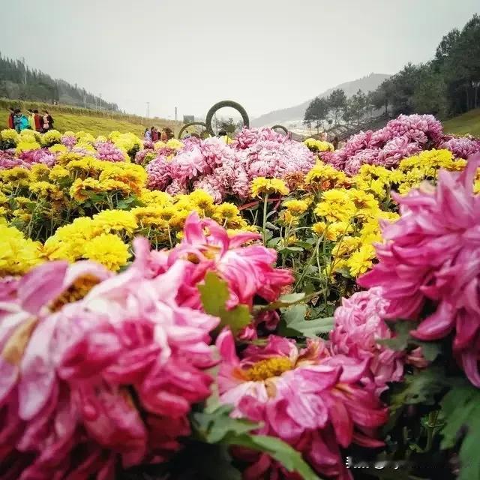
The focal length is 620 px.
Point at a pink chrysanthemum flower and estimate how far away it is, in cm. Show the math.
Pixel: (229, 265)
Edge pixels: (182, 241), (280, 292)
Size in pixels = sqrt((280 - 182)^2 + (292 - 241)^2) = 110 px
True size ≈ 11.0 cm
Depth = focal length * true size / size in pixels = 620 * 11.0 / 110 = 62.0 cm
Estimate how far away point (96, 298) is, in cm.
58.1
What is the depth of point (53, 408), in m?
0.58
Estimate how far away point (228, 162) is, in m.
0.91
